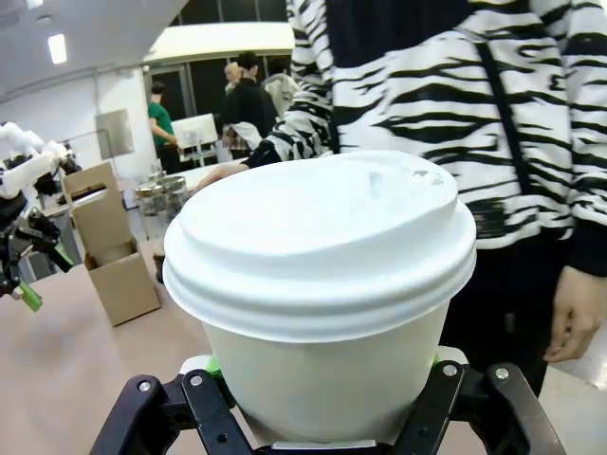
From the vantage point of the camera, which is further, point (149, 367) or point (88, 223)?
point (88, 223)

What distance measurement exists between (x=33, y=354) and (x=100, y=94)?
611.5cm

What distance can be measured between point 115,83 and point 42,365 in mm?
6222

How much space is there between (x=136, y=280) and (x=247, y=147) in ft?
8.86

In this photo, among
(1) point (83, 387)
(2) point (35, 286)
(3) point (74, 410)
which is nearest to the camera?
(3) point (74, 410)

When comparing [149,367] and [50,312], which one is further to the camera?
[50,312]

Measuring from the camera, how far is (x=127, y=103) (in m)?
5.28

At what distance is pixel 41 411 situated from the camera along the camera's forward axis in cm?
27.4

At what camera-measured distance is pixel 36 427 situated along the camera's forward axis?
250 millimetres

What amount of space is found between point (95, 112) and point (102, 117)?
0.17 m

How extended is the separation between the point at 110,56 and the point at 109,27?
4.405 ft

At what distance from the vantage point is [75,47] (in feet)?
10.99

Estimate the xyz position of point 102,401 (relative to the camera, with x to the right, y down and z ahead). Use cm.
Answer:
(-21.8, 18.0, 30.1)

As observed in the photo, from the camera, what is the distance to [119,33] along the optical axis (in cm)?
347.5

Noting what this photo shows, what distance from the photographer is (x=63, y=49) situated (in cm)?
312.4

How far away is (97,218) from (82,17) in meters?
3.67

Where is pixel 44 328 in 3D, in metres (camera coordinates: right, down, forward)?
(-0.438, 0.157, 0.452)

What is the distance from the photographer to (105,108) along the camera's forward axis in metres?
5.06

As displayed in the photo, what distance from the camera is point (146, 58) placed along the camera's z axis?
5.05 m

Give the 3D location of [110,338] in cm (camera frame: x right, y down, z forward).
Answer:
(-26.9, 14.4, 41.6)

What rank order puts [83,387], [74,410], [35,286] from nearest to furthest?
[74,410], [83,387], [35,286]

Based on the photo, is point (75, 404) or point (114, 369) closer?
point (75, 404)

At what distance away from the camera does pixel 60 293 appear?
1.883ft
